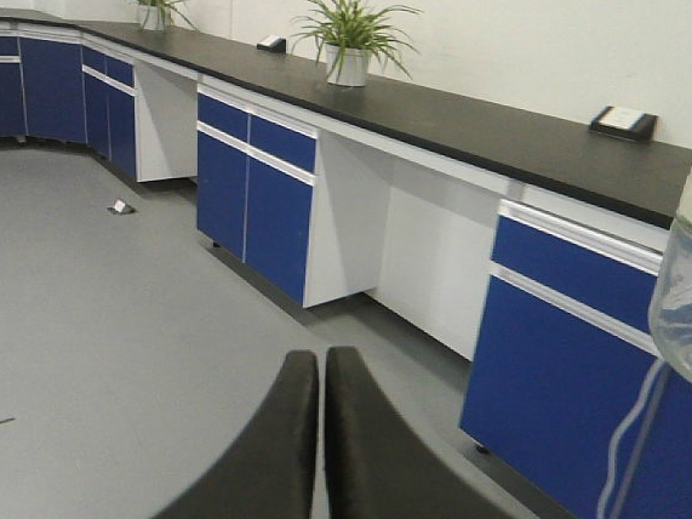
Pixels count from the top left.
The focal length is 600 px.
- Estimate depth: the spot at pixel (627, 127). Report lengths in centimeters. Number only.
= 170.1
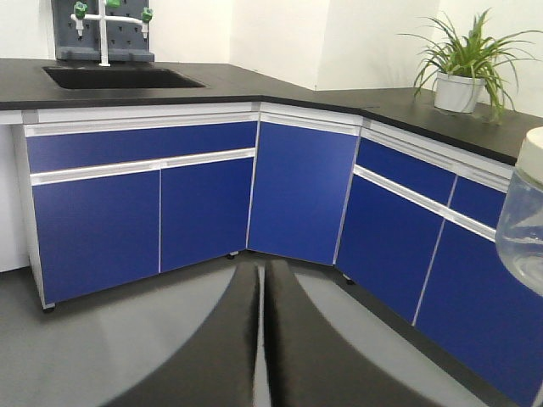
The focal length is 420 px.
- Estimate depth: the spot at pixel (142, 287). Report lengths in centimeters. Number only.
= 160.9
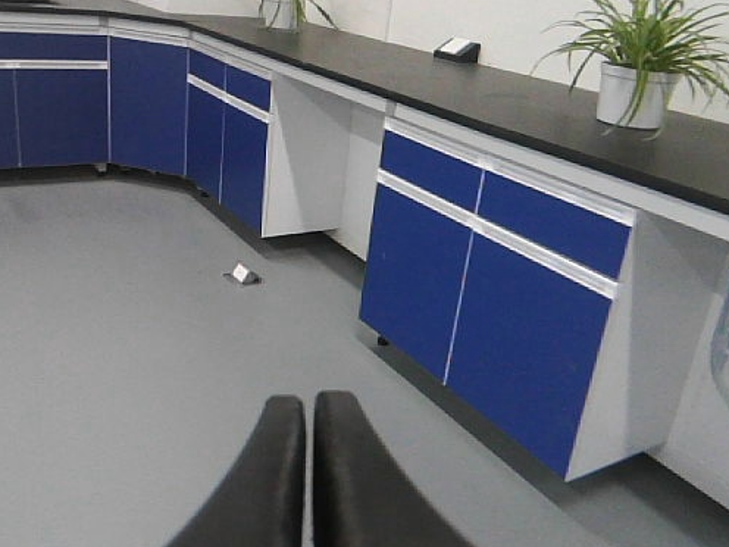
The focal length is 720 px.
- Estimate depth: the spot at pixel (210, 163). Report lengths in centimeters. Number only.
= 295.3
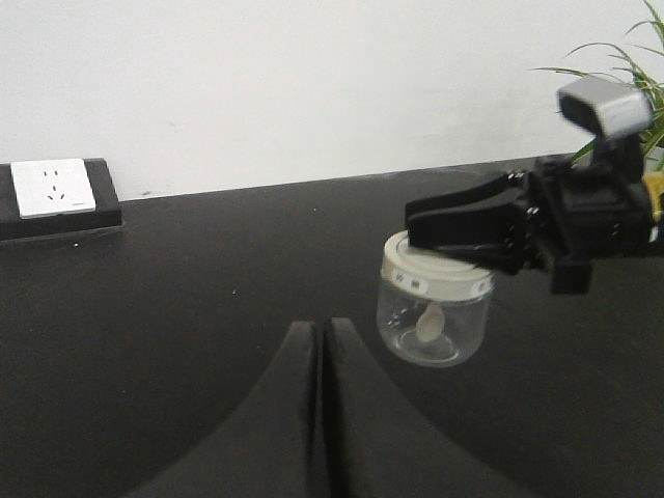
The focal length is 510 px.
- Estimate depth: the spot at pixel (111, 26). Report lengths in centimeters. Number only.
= 67.0
